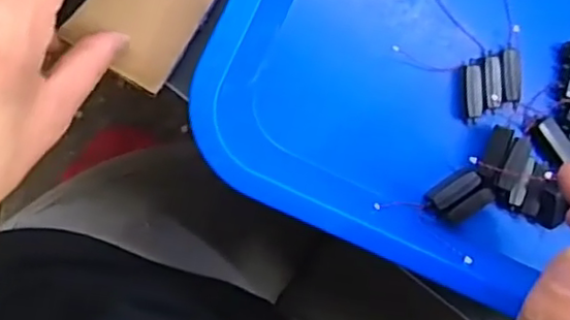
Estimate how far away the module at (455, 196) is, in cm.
34.2
